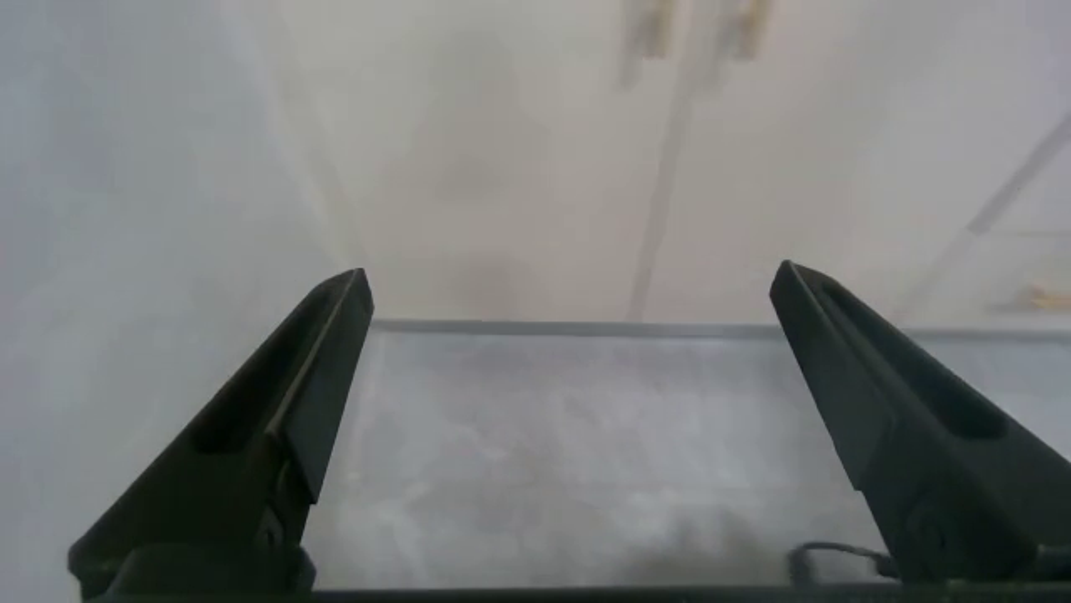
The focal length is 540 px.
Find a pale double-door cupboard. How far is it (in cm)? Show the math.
Position in the image: (502, 151)
Edge pixels: (308, 164), (1031, 164)
Size in the image = 1031 − 308 = 723 px
Actual size ≈ 80.0 cm
Depth = focal length × actual size / size in the image = 540 × 80.0 / 723 = 59.8 cm
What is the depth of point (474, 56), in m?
0.502
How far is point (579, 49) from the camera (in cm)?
49.2
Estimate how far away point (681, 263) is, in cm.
72.0
